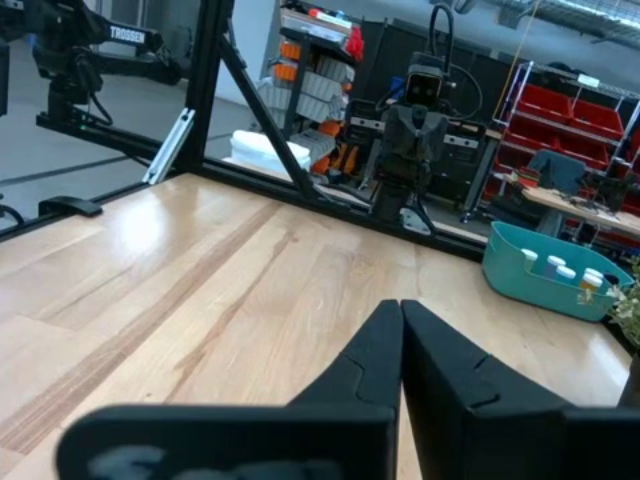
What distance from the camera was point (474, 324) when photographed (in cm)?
51.5

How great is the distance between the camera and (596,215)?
2269 mm

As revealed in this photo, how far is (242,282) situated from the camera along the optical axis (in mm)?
472

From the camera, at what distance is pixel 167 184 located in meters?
0.702

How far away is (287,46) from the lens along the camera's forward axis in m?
2.674

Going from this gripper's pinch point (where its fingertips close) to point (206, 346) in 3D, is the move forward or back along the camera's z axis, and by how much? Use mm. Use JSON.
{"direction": "forward", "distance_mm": 253}

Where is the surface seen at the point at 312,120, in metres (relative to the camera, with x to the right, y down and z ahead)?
(-0.043, -0.795, 2.898)

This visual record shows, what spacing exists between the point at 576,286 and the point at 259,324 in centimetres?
46.9

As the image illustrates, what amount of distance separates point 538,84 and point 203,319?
15.039 ft

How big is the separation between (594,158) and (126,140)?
4.250 metres

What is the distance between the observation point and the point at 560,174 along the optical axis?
3065 millimetres

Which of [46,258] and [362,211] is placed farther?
[362,211]

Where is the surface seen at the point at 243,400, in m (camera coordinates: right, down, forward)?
(-0.055, 0.116, 0.316)

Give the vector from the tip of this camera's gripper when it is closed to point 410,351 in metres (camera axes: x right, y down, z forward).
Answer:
(-0.002, 0.003, -0.024)

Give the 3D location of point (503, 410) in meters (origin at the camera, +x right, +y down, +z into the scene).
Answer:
(0.024, 0.022, 0.054)

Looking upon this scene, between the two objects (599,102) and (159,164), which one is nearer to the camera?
(159,164)

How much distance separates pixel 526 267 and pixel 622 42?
4.777 metres

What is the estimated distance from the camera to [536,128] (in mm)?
3991

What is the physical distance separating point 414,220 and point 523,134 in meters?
3.867

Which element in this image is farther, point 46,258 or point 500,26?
point 500,26

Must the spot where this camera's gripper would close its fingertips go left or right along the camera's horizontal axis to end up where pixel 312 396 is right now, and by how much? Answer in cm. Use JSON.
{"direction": "left", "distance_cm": 2.0}

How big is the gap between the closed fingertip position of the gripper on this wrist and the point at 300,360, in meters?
0.281

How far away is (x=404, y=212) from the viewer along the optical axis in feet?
2.581

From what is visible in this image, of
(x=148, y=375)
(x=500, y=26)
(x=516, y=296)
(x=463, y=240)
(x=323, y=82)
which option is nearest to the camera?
(x=148, y=375)

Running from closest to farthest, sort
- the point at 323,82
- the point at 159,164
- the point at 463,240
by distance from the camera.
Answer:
the point at 159,164 < the point at 463,240 < the point at 323,82

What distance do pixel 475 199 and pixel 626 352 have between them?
12.099 feet

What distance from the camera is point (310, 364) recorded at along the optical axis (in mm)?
370
